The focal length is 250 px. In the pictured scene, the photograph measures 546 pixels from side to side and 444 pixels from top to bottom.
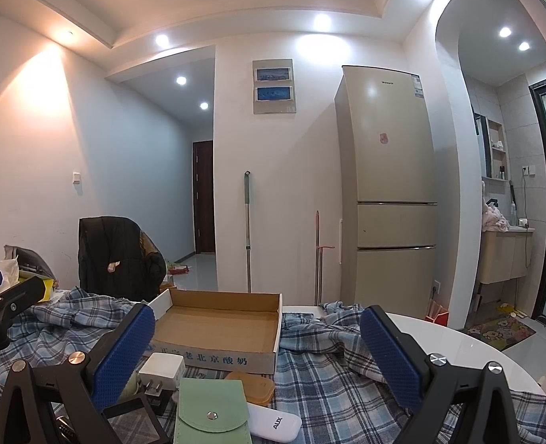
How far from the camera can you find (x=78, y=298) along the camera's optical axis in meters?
0.430

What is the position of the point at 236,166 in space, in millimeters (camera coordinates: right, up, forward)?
(-269, 413, 1785)

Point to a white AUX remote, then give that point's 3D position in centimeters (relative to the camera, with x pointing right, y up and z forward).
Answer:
(276, 423), at (0.8, -19.4, 17.7)

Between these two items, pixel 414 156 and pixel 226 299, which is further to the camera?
pixel 414 156

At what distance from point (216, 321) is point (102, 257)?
1.353 metres

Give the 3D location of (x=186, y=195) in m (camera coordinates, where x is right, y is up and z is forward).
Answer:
(-1.576, 0.496, 4.259)

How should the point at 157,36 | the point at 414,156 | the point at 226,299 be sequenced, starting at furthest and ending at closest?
the point at 157,36 → the point at 414,156 → the point at 226,299

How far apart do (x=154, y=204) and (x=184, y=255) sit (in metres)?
1.279

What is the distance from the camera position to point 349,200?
1443 mm

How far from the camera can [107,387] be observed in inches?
2.16

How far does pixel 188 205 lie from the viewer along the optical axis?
14.213ft

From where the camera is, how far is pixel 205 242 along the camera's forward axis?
4523 mm

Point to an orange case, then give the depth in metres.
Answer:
(253, 385), 0.237 metres

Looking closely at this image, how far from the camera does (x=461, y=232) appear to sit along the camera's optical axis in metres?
1.264

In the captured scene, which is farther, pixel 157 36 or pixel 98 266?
pixel 157 36

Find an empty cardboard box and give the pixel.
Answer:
(217, 324)

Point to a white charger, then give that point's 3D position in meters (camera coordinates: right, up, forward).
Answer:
(161,369), at (-0.127, -0.170, 0.223)

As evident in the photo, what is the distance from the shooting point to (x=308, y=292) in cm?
178.3

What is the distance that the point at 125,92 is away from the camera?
2.234 metres

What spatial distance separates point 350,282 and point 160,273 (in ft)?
3.975

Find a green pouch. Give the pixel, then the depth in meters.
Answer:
(211, 415), 0.171 meters

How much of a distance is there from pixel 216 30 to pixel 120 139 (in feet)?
5.237
